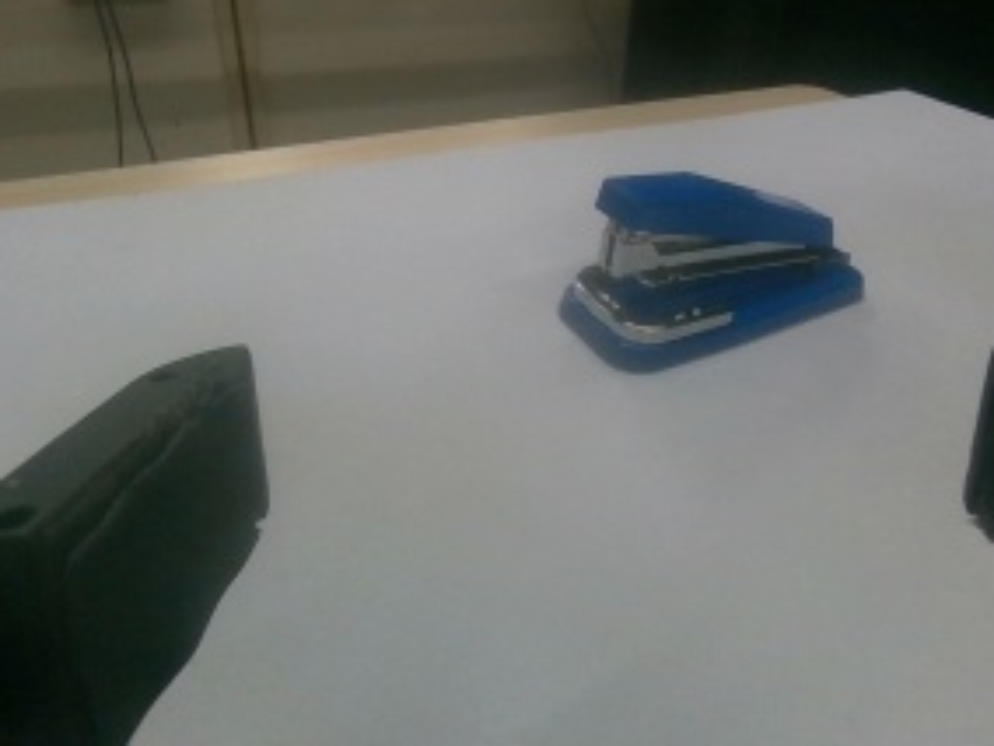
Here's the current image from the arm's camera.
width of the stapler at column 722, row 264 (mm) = 68
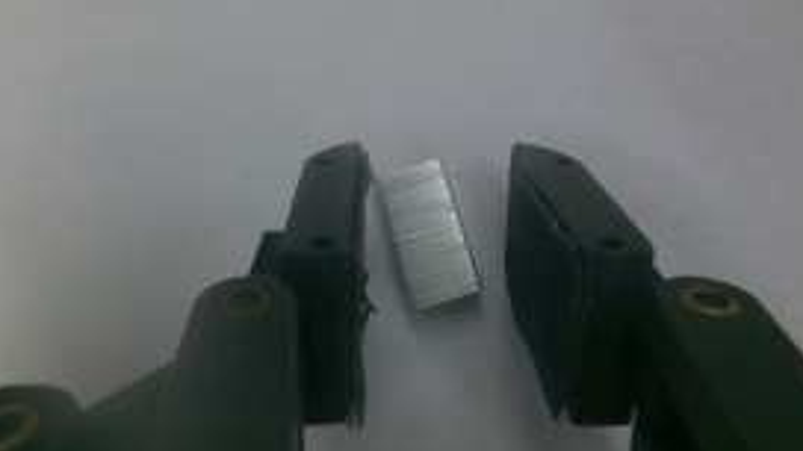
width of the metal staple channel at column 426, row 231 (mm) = 11
